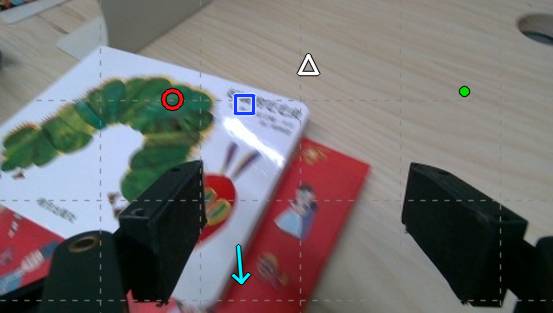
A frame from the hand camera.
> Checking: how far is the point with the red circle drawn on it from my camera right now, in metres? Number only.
0.186
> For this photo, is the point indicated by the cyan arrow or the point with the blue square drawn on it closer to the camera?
point indicated by the cyan arrow
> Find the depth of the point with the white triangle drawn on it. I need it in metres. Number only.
0.234
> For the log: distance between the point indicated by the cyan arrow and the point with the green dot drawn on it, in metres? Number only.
0.201
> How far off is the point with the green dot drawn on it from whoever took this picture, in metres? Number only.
0.206
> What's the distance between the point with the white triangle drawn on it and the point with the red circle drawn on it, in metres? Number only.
0.113
